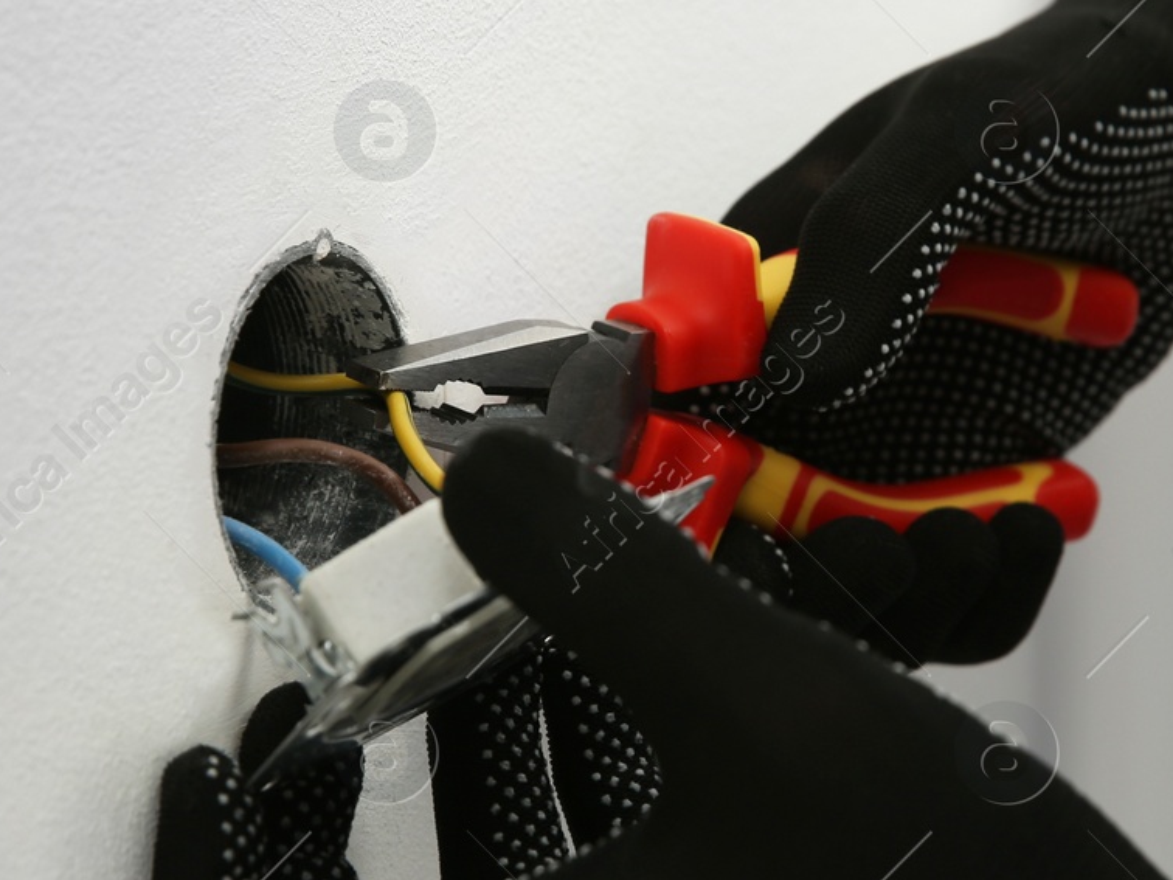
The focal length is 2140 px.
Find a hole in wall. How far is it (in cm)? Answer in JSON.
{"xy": [245, 415], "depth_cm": 43.9}
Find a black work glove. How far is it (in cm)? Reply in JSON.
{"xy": [1032, 177], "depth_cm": 44.8}
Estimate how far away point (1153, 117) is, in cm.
47.1
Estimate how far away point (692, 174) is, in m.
0.52
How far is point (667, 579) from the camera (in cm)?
33.9
